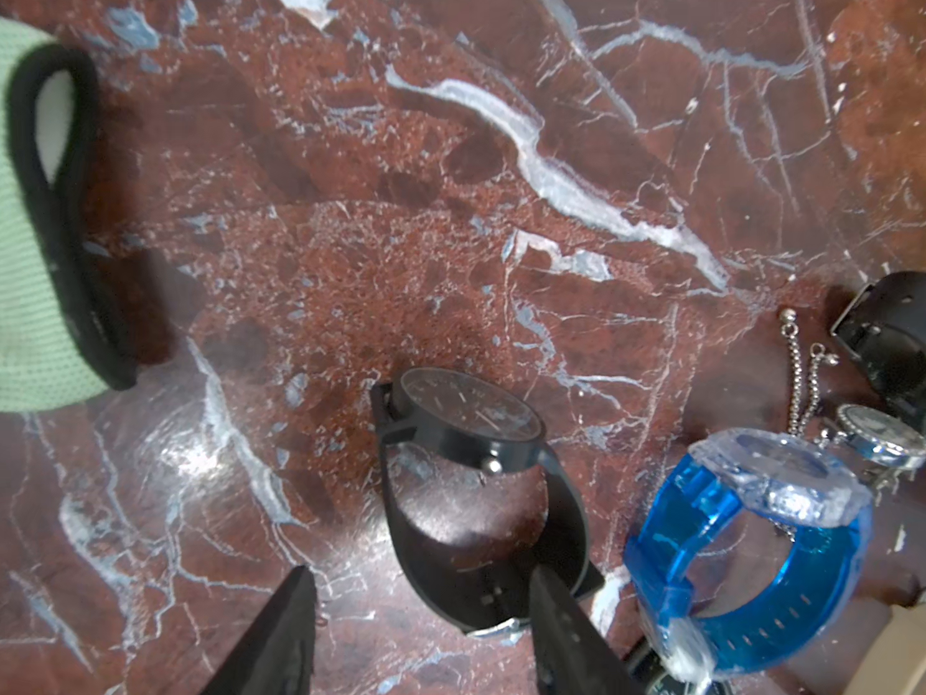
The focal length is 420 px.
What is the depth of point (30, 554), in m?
0.109
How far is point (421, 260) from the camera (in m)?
0.121
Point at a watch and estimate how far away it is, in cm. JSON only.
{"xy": [767, 473], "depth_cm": 12.0}
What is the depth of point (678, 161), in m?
0.134
